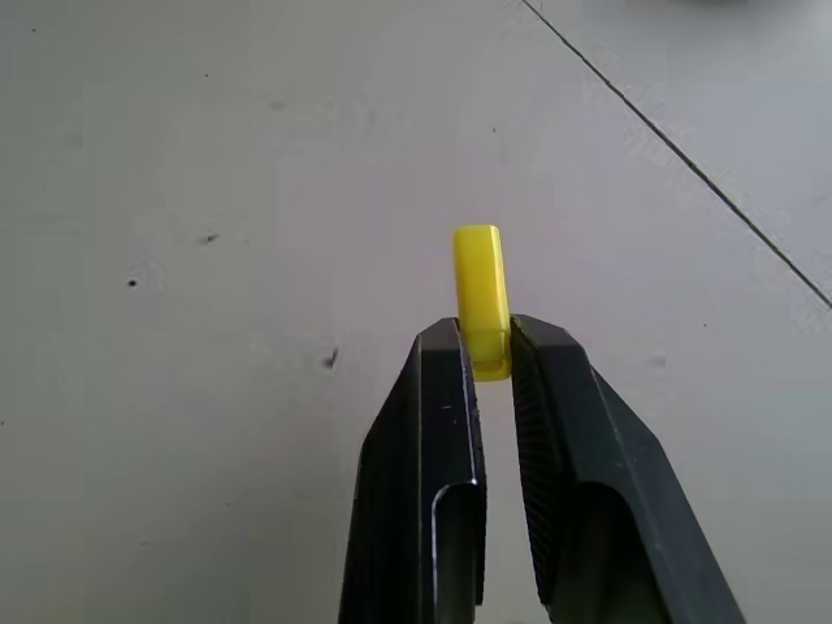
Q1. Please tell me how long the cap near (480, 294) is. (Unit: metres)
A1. 0.031 metres

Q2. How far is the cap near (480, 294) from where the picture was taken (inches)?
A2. 3.8 inches

